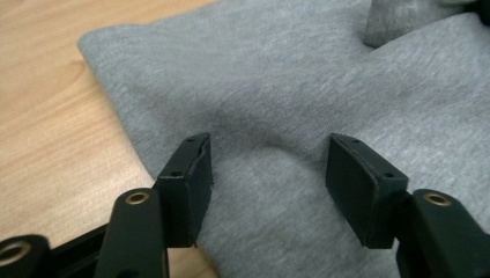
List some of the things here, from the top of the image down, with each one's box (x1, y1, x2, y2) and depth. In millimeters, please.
gray cloth: [80, 0, 490, 278], 98 mm
gray cloth: [363, 0, 462, 47], 119 mm

